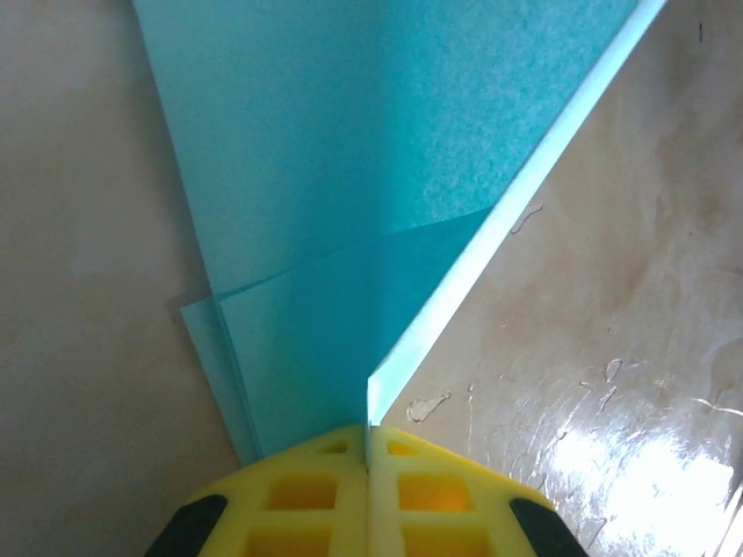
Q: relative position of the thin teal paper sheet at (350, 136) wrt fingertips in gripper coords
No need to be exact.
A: 0 cm to the left; 6 cm up; 2 cm forward
